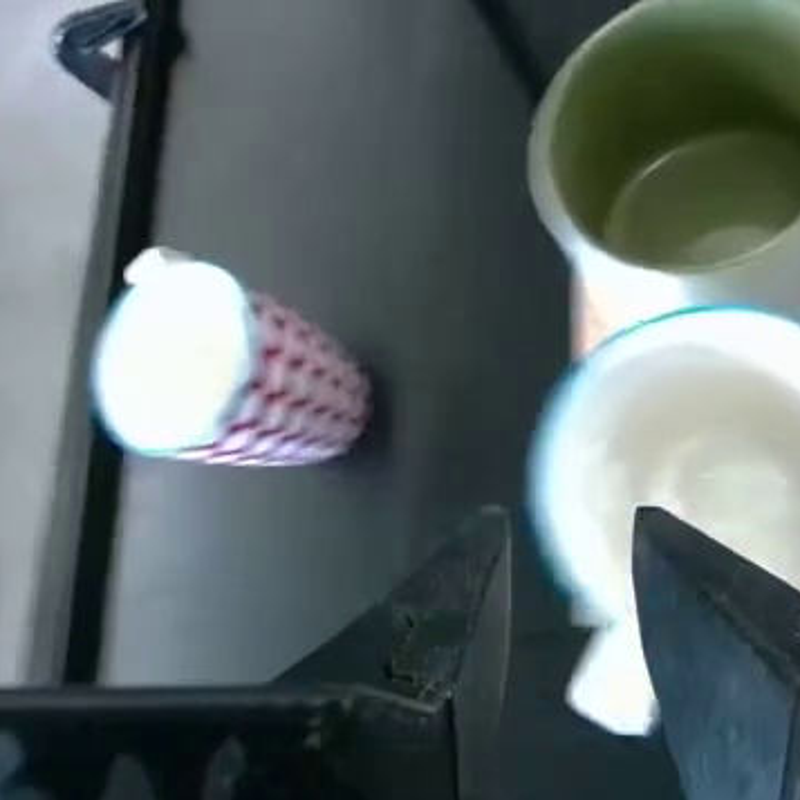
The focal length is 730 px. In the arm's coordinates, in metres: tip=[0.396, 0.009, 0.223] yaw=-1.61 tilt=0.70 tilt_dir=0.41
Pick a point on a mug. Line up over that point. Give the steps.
Mug: pixel (711, 113)
Spot straight below the gripper: (716, 585)
Error right in the image ≈ 0.021 m
Error up in the image ≈ 0.178 m
Image right, in the arm's axes = (cos(yaw), sin(yaw)) = (cos(-1.61), sin(-1.61)) = (-0.039, -0.999)
Image up, in the arm's axes = (-sin(yaw), cos(yaw)) = (0.999, -0.039)
Move = error right × image right + error up × image up = 0.021 × (-0.039, -0.999) + 0.178 × (0.999, -0.039) = (0.177, -0.028) m
Goal = tip + move = (0.396, 0.009) + (0.177, -0.028) = (0.573, -0.019) m
Length of the move = √(0.177² + (-0.028)²) = 0.179 m
Lined up to begin with (within 0.02 m)? 0.179 ≥ 0.02, so no
